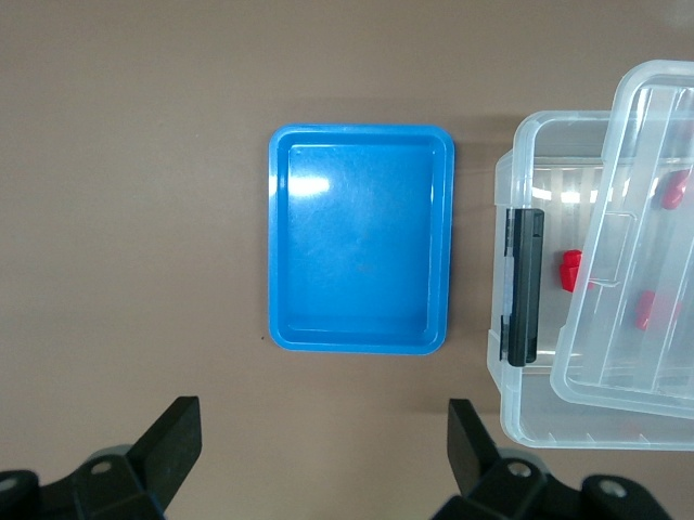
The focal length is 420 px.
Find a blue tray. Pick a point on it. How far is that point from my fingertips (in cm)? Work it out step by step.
Where the fingertips would meet: at (324, 423), depth ≈ 16.4 cm
Blue tray: at (362, 192), depth ≈ 63.3 cm
Ahead = object depth - fingertip depth = 63.3 - 16.4 = 46.9 cm
Right of the fingertips ≈ 2.9 cm
Down from the fingertips ≈ -17.1 cm
Straight-line distance = √(ahead² + right² + down²) = √(46.9² + 2.9² + (-17.1)²) = 50.0 cm
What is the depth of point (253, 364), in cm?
67.3
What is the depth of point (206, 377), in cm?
67.8
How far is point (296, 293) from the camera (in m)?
0.66
